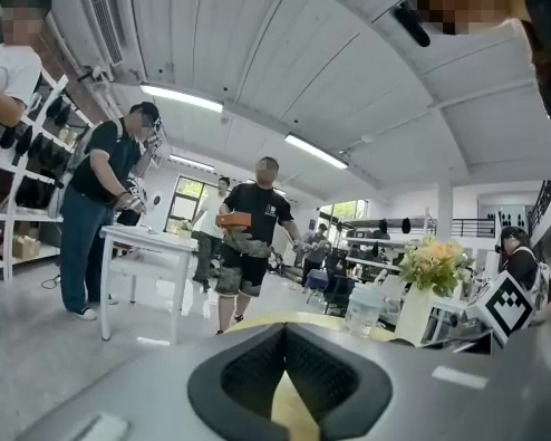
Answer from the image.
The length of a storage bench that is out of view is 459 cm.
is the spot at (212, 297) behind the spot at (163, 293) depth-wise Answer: Yes
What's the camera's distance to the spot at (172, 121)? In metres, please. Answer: 3.21 meters
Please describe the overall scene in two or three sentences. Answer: The image shows a bright indoor workspace with a pale ceiling, strip lights and white shelving, viewed through a wide-angle lens. Several people are standing or walking about, including one in a dark T-shirt and patterned shorts who is carrying an orange-brown object. Black gripper fingers are visible in the foreground, with a yellow round surface and a floral arrangement beyond them.
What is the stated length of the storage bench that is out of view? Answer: The stated length of the storage bench is 459 cm.
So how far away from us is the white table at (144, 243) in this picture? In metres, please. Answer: 0.94 meters
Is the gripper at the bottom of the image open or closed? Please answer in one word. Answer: Open
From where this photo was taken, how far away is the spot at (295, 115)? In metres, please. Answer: 2.53 meters
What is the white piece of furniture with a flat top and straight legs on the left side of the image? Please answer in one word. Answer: Table
